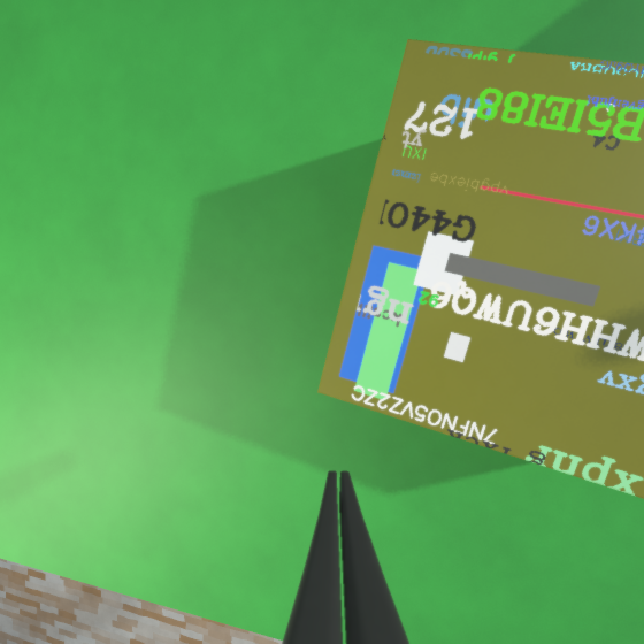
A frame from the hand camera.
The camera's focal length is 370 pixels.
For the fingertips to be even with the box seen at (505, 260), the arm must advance 4.9 centimetres.
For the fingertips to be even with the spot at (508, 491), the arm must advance 9.6 centimetres.
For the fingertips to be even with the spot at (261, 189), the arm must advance 16.7 centimetres.
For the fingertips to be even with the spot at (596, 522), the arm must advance 8.4 centimetres.
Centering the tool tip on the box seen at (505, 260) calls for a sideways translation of 6.2 centimetres right.
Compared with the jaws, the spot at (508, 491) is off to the right.
